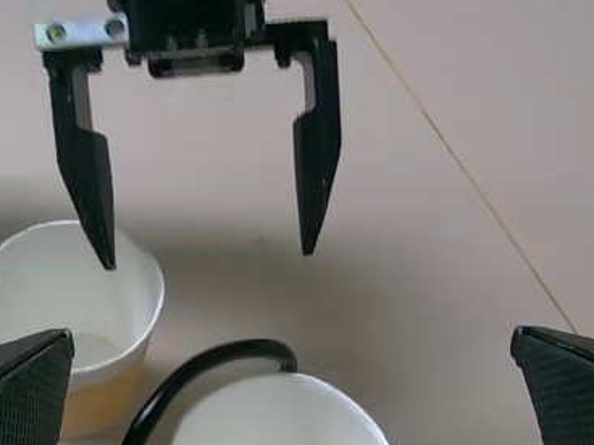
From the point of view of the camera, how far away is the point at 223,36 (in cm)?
20.6

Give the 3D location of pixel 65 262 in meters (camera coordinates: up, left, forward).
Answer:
(-0.018, 0.104, 0.277)

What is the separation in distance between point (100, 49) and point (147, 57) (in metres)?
0.015

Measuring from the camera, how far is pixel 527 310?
410 mm

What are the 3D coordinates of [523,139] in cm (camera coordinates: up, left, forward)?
(6.2, -17.2, 51.5)

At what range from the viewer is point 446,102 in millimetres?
526

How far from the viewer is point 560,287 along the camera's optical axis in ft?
1.401

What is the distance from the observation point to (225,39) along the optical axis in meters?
0.207

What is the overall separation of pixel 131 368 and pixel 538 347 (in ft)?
0.639

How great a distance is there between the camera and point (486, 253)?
1.421 ft

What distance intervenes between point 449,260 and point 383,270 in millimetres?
49

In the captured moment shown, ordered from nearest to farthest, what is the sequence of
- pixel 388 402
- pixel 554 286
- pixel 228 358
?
pixel 228 358 → pixel 388 402 → pixel 554 286

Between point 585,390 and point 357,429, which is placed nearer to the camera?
point 585,390

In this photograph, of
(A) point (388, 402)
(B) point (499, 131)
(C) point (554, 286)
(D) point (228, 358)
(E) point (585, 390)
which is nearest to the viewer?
(E) point (585, 390)

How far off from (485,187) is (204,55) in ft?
0.989

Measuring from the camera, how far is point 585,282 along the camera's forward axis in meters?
0.434

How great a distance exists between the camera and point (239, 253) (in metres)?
0.381

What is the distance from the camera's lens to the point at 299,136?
0.237m

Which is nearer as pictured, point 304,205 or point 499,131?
point 304,205

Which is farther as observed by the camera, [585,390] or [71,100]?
[71,100]

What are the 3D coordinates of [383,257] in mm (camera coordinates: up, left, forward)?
(-22, -53, 409)

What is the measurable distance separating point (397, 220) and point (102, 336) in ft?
0.686

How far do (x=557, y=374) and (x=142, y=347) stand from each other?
19.0cm
